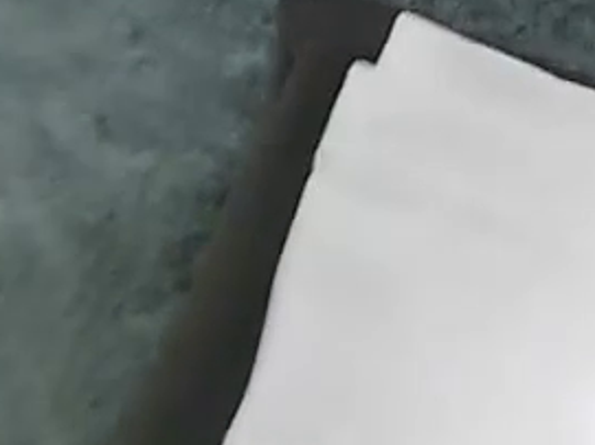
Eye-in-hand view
Prompt: Estimate depth: the point at column 409, row 226. Report lengths in m. Format: JSON
Response: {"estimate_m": 0.206}

Prompt: i need the depth for the point at column 475, row 134
Report lengths in m. Format: JSON
Response: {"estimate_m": 0.210}

Prompt: Tell me how far into the scene the point at column 14, row 294 sits, measured from the camera. Report lengths in m. Format: JSON
Response: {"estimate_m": 0.204}

